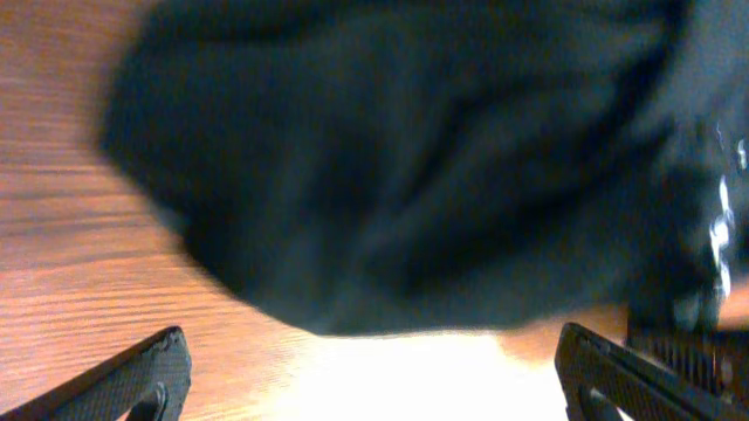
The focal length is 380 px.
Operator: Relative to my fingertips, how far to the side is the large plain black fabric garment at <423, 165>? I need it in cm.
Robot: 2 to the right
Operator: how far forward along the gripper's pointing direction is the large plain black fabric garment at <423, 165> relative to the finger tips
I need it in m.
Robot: 0.09
